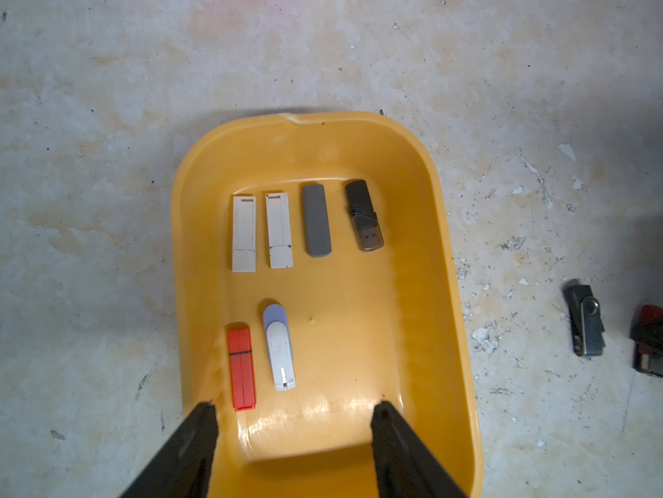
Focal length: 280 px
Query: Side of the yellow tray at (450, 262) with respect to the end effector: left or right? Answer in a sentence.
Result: To reach the yellow tray at (450, 262), the hand has to go right.
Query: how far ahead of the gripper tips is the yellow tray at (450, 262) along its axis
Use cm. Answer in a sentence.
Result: Depth-wise, along the approach, the yellow tray at (450, 262) lies in front of the fingers by 9.0 centimetres.
